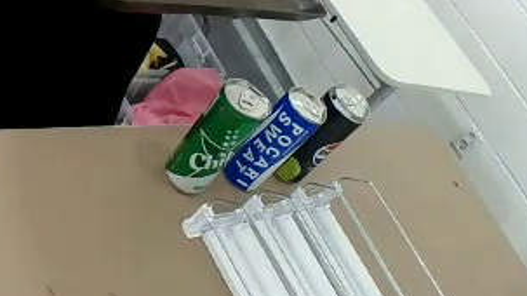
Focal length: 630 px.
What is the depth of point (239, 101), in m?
0.590
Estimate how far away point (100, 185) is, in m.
0.596
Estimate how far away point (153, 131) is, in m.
0.690
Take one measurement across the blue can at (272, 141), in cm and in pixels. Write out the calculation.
Physical size ≈ 13.8 cm
Edges: (232, 184), (315, 97)
Apparent size = √((315 − 232)² + (184 − 97)²) = 120 px
